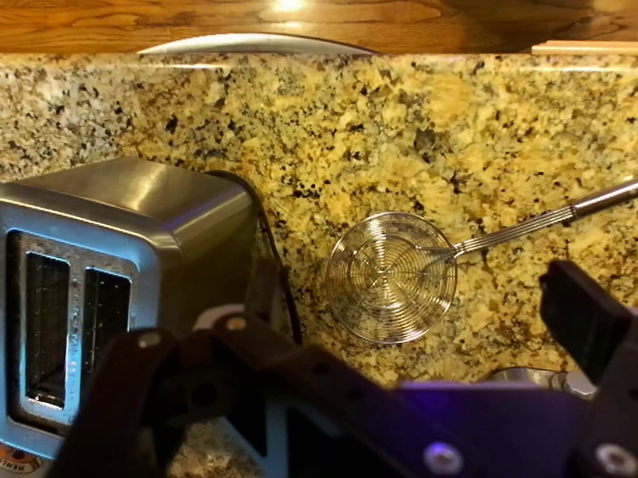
> Depth of the spot at pixel (595, 200) from the viewer? Round it.
49 centimetres
> The bench at (394, 119) is how far from the camera? Round it.
52 centimetres
> Along the viewing direction, how far away is the spot at pixel (82, 427)? Round it.
8 centimetres
> Who's closer to the camera, the spot at pixel (153, 316) or the spot at pixel (541, 59)?
the spot at pixel (153, 316)
> Tell me the distance between the camera and the spot at pixel (129, 226). Round it.
40 centimetres
> Length of the straight line joining the bench at (394, 119) and the spot at pixel (129, 226)? Round it.
29 centimetres
> Give an estimate of the distance between the spot at pixel (153, 316) and the spot at pixel (595, 200). Round it.
44 centimetres
> Could you estimate how far the spot at pixel (482, 115) is from the camera? Round it.
49 centimetres
